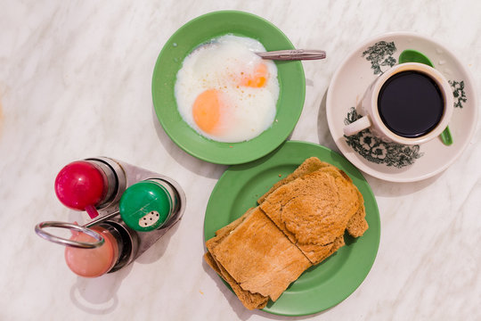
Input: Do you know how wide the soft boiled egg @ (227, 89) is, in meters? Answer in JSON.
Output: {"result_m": 0.104}
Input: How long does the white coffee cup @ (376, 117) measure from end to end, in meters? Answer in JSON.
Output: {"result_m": 0.102}
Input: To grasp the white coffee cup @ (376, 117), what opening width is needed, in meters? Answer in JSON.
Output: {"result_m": 0.069}
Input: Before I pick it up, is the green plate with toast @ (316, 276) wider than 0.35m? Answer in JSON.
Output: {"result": false}
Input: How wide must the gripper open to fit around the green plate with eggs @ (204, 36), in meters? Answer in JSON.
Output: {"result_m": 0.150}
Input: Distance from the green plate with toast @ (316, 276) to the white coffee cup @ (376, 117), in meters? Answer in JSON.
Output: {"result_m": 0.174}
